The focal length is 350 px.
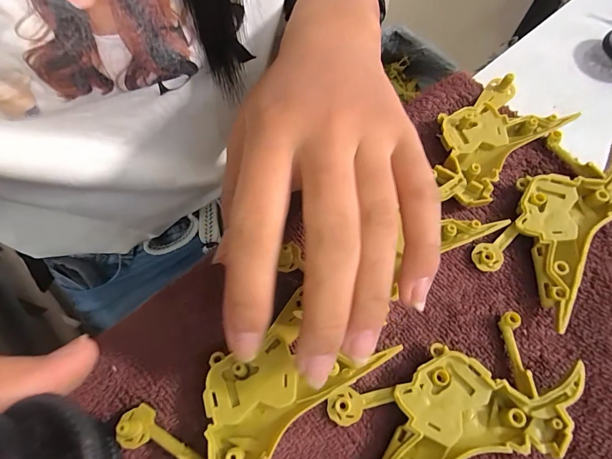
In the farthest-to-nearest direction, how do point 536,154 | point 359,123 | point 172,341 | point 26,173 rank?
point 536,154, point 26,173, point 172,341, point 359,123

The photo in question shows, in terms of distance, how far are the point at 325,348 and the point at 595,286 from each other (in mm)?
137

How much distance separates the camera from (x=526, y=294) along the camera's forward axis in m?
0.158

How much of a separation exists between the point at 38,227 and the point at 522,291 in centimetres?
29.8

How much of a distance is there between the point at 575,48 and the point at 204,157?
0.259m

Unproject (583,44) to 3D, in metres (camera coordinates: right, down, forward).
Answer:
(0.187, -0.123, 0.239)

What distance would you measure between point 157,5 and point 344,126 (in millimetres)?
111

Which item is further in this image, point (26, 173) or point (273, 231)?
point (26, 173)

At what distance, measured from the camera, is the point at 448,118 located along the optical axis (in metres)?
0.190

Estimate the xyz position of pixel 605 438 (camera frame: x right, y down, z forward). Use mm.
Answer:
(117, 82, 127)

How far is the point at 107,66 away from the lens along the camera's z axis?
16.4cm

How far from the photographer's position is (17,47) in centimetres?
14.1

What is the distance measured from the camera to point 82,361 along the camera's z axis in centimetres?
10.8

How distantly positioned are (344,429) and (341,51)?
157 millimetres

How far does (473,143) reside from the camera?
0.184m

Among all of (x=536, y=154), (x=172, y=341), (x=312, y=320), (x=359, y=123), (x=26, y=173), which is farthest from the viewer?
(x=536, y=154)

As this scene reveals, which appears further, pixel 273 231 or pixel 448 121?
pixel 448 121

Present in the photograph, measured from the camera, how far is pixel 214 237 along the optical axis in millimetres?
305

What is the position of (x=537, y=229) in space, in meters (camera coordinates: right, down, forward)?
(0.110, 0.000, 0.162)

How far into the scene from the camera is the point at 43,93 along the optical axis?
15.9 centimetres

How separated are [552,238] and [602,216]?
0.101 feet

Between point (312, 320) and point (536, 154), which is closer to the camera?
point (312, 320)

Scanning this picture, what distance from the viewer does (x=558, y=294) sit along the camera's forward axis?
0.149m
